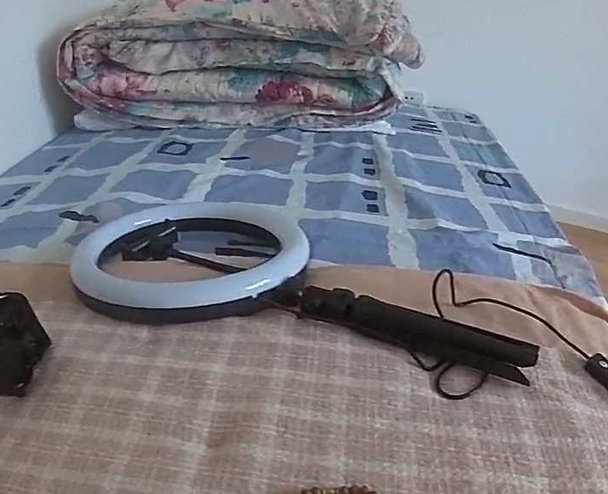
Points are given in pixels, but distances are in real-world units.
Distance, point (258,57) to point (27,350)?
Answer:
82.4 cm.
How far away from the viewer does point (232,149) sit?
Answer:
97.5 cm.
Estimate how far from the lens point (27,350) is.
Answer:
39.2 cm.
Is the distance from the camera to point (21,226) greater than the distance to point (291,345)? Answer yes or no.
Answer:
Yes.
Distance of point (252,192) from the lens?
Answer:
79.6 cm.
Which has the larger depth value, point (258,57) or point (197,269)?
Answer:
Point (258,57).
Measure how far point (291,345) and point (21,226) are from each other.
Answer:
48.6 cm.
